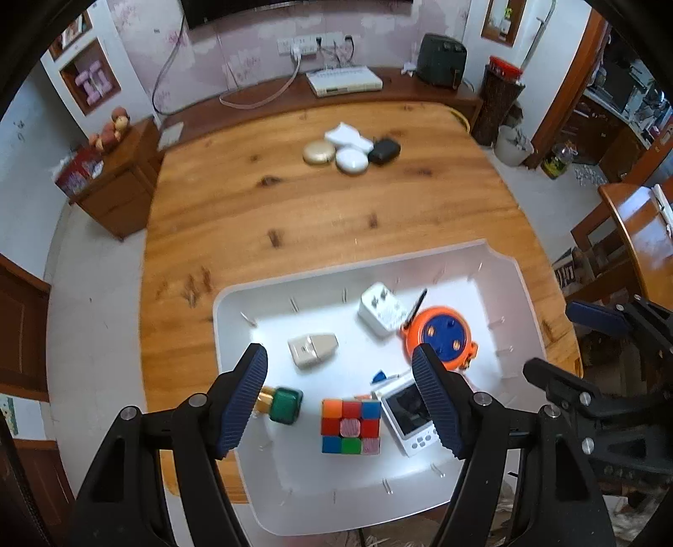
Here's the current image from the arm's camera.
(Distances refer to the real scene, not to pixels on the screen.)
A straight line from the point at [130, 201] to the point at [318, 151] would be 1.138 m long.
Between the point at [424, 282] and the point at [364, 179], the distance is 0.187 m.
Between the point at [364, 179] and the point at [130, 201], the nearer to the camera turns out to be the point at [364, 179].
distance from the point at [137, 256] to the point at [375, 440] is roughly 1.452 m
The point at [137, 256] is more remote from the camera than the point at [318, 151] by 0.705 m.
